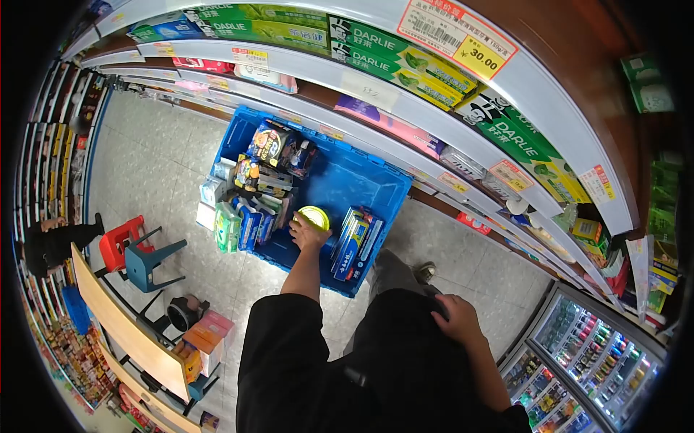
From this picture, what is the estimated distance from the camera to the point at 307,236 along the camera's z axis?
0.70 metres

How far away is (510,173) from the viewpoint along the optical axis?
0.25m

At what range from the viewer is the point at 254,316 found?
14.35 inches

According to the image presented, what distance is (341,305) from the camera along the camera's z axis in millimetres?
1551

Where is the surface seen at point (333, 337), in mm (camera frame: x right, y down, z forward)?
(-173, 937, 1596)

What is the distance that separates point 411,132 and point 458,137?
0.14 meters

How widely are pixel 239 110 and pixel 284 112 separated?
6.69 inches

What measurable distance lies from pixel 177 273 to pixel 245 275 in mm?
745

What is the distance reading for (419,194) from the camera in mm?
1218

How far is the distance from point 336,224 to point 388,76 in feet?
2.43

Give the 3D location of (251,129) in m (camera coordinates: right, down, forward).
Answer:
(-0.361, -0.319, 0.666)

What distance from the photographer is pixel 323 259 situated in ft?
2.72

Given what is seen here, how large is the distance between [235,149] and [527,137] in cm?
76.3

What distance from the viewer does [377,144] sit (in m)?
0.42

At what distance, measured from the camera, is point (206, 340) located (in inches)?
47.97

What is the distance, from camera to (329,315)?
1.60 meters

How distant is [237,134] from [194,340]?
1.55 meters

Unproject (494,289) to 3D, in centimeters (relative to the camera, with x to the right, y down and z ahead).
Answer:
(121.8, 60.3, 159.1)
